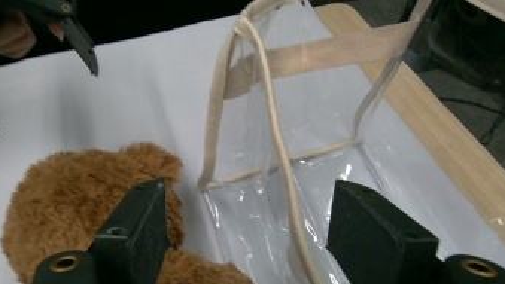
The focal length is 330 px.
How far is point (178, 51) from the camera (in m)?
0.481
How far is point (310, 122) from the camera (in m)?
0.410
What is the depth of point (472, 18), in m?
1.358
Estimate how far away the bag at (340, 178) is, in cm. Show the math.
Actual size ≈ 28.3 cm
Edges: (200, 178), (449, 178)
Apparent size = 449 − 200 = 249 px
Distance = focal length × actual size ÷ apparent size = 330 × 28.3 ÷ 249 = 37.5 cm
